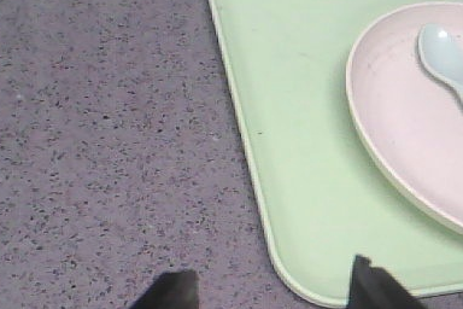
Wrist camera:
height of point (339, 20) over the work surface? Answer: 0.000 m
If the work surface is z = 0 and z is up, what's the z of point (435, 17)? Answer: 0.022 m
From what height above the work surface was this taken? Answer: 0.273 m
